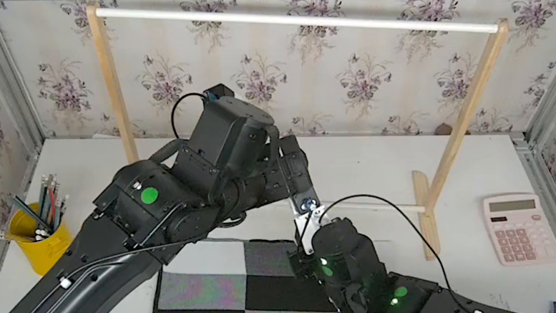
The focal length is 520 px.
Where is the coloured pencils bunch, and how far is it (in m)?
(45, 222), 0.957 m
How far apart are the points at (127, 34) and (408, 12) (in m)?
0.576
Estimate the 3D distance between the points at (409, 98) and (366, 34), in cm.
20.6
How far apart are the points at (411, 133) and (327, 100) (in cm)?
22.7
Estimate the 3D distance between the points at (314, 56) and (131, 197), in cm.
76.9
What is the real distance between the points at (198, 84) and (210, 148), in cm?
73.3
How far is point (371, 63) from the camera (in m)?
1.142
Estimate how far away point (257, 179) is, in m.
0.572
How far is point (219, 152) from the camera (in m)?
0.464
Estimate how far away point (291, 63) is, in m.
1.134
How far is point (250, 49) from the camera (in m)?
1.111
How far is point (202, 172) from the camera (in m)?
0.476
